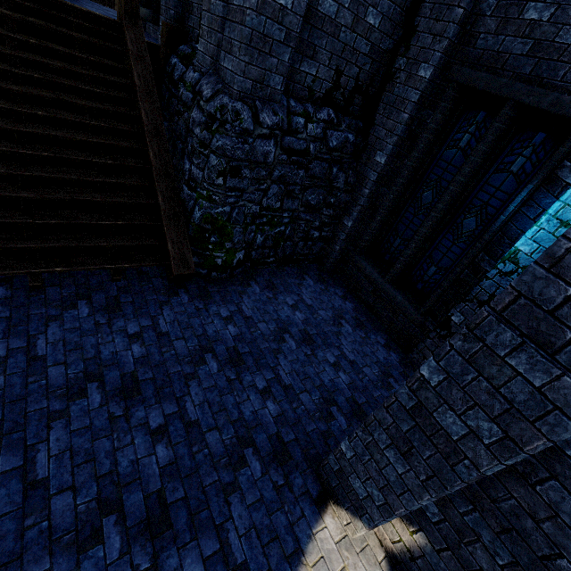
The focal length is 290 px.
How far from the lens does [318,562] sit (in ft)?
9.85

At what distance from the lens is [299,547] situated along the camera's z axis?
9.99 ft

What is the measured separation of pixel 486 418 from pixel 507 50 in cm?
529

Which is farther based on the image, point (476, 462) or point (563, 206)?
point (563, 206)

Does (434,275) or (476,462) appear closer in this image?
(476,462)

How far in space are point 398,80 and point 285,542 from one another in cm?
725

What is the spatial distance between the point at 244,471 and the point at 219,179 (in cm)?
432

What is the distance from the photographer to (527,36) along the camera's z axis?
159 inches

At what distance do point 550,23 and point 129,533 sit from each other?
7.81 m

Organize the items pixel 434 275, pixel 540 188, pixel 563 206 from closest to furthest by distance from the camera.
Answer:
pixel 563 206
pixel 540 188
pixel 434 275

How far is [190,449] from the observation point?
3402 mm

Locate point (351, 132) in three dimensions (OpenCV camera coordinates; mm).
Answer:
(1388, -3195, 5961)

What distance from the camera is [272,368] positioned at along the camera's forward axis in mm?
4645

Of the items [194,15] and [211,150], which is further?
[194,15]

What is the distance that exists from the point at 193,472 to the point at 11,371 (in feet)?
8.14

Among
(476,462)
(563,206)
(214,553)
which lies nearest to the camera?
(476,462)

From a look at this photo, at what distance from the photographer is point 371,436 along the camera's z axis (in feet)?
9.32

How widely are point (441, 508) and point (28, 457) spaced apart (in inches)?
160

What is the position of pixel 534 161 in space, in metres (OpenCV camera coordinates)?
(3.82, -1.90, 4.38)

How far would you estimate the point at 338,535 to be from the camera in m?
3.24

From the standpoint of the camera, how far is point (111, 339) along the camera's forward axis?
4.12 m

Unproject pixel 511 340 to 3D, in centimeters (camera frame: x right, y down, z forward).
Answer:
(143, 35, 181)

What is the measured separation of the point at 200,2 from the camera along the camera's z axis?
5613 mm
